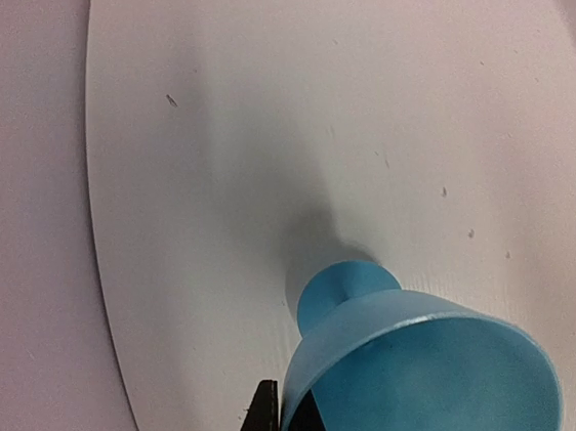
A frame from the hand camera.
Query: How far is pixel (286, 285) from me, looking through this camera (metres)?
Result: 0.257 m
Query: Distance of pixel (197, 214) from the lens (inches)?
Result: 10.5 in
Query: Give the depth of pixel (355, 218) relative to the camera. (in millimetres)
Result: 254 mm
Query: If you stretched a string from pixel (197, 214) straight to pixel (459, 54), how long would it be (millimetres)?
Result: 257 mm
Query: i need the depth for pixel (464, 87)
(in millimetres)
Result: 250 mm
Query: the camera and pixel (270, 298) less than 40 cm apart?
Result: Yep
